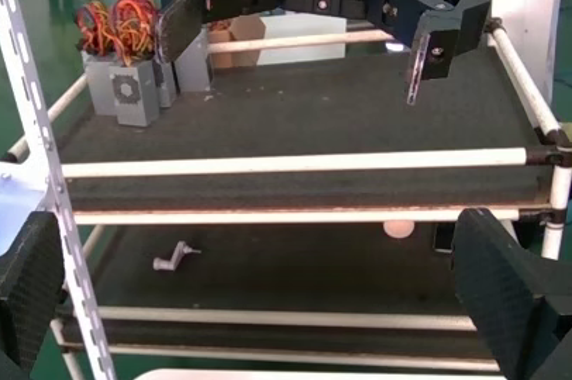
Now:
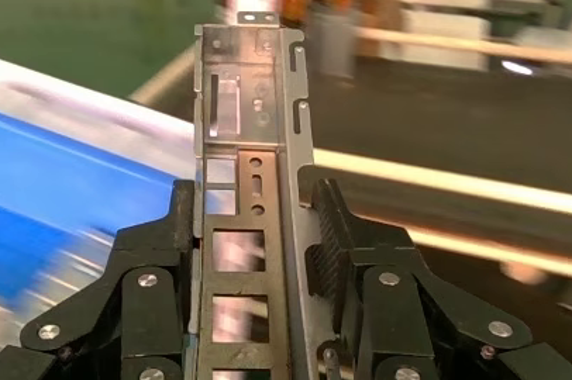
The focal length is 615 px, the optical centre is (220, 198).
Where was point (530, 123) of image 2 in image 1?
[368, 97]
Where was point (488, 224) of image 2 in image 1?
[330, 193]
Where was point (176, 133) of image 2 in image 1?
out of view
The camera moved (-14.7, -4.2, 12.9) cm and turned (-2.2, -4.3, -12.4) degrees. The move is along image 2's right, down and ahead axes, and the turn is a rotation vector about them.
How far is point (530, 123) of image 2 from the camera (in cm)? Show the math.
In image 1: (368, 97)
Lens distortion: small
With the camera's turn undone = (368, 97) rotated by (2.2, 4.3, 12.4) degrees = (440, 111)
Disparity in x = 440 − 530 = -90 px
Pixels from centre = 440 − 220 = 220 px
Depth = (focal length × move right − pixels from centre × move ahead) / disparity = (615 × (-14.7) − 220 × 12.9) / (-90) = (-9040.5 − 2838) / (-90) = -11878.5 / (-90) = 132.0 cm
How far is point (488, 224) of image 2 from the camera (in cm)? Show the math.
In image 1: (330, 193)
Lens distortion: small
With the camera's turn undone = (330, 193) rotated by (2.2, 4.3, 12.4) degrees = (379, 198)
Disparity in x = 379 − 488 = -109 px
Pixels from centre = 379 − 220 = 159 px
Depth = (focal length × move right − pixels from centre × move ahead) / disparity = (615 × (-14.7) − 159 × 12.9) / (-109) = (-9040.5 − 2051.1) / (-109) = -11091.6 / (-109) = 101.8 cm
